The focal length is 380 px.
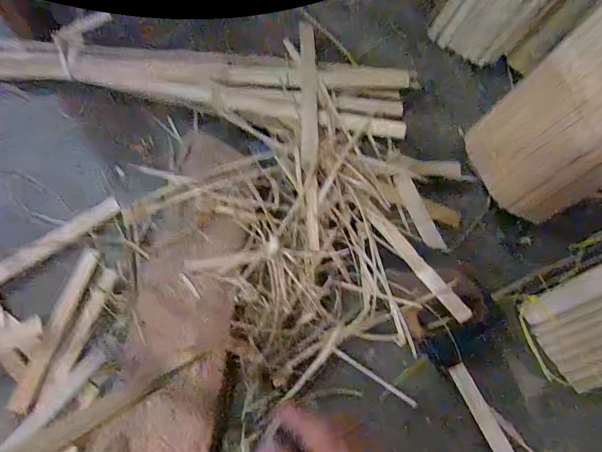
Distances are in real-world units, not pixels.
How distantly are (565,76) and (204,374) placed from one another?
0.56 metres

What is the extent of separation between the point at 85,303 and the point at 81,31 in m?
0.43

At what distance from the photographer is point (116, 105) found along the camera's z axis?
624 mm

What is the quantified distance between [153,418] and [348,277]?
28.1 cm

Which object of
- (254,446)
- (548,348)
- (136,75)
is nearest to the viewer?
(254,446)

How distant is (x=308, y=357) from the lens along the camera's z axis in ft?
1.58

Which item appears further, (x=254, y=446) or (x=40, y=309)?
(x=40, y=309)

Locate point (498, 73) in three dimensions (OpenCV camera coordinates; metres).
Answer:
(0.346, -0.268, 0.674)

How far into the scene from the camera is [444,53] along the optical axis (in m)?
0.71

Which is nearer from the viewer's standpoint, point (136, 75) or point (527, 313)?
point (527, 313)

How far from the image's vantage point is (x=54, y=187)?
0.56 metres

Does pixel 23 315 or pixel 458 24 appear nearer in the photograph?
pixel 23 315

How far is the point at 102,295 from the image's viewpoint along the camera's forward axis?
0.50 metres

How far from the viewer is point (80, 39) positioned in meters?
0.61

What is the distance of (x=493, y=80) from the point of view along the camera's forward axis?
0.68 metres

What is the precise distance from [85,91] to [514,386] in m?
0.75

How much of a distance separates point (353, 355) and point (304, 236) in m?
0.16

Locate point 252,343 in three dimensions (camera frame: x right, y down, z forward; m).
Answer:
(-0.058, 0.139, 0.458)

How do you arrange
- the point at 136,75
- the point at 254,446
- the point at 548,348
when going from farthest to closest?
1. the point at 136,75
2. the point at 548,348
3. the point at 254,446

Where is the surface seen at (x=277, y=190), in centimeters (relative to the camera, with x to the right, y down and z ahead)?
(-3.1, -4.7, 51.3)

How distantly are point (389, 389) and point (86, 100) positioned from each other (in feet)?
2.05

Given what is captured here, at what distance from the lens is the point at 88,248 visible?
531mm

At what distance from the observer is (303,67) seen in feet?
1.91
